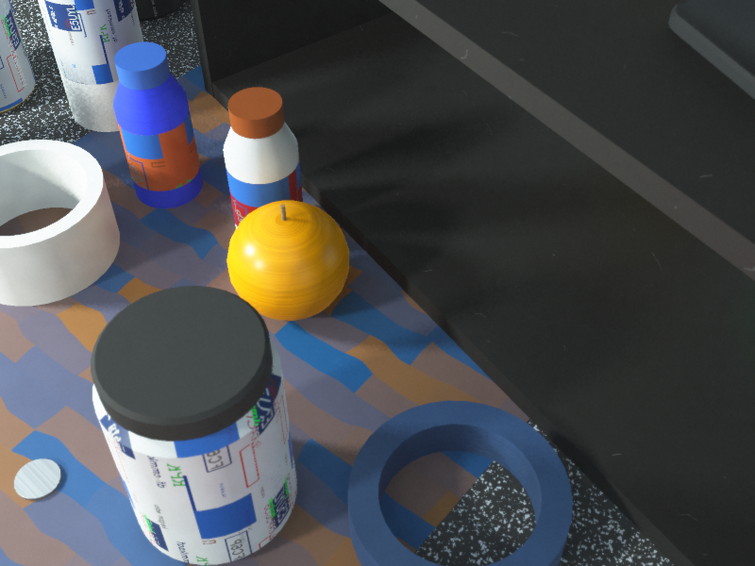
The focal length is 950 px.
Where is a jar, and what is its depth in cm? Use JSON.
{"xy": [196, 422], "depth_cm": 36.3}
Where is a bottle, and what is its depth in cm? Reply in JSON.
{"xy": [156, 127], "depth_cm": 56.7}
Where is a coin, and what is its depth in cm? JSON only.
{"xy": [38, 479], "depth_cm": 47.5}
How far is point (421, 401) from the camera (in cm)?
50.8
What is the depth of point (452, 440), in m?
0.479
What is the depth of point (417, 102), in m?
0.666
